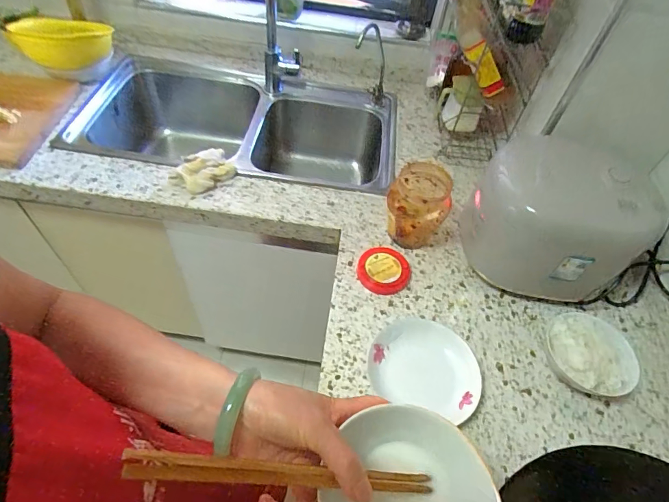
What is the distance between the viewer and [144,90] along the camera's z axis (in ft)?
3.691

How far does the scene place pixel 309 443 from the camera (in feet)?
0.936

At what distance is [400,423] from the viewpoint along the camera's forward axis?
0.333m

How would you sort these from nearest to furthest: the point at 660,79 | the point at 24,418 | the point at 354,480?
the point at 24,418, the point at 354,480, the point at 660,79

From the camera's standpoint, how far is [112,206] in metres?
0.839

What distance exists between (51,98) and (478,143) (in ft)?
3.226

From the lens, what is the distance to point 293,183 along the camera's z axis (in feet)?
2.863

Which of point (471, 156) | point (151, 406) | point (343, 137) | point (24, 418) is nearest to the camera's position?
point (24, 418)

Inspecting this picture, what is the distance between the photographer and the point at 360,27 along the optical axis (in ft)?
3.582

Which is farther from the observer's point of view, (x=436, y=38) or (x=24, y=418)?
(x=436, y=38)

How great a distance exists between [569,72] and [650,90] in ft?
0.539

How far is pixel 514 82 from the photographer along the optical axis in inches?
31.98

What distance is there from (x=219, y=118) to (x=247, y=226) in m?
0.507

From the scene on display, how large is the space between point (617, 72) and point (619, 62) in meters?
0.026

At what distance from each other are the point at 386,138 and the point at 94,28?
2.424 ft

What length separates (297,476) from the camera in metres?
0.269

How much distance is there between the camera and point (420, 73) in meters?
1.132

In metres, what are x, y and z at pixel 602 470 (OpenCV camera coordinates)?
(0.289, 0.237, 0.441)

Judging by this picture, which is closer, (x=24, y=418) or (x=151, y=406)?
(x=24, y=418)

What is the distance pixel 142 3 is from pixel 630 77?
1158mm

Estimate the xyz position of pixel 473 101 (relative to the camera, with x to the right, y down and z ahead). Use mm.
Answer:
(300, -322, 881)

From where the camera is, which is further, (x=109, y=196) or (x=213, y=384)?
(x=109, y=196)

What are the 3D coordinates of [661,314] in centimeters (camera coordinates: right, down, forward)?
(57.4, 11.1, 71.9)
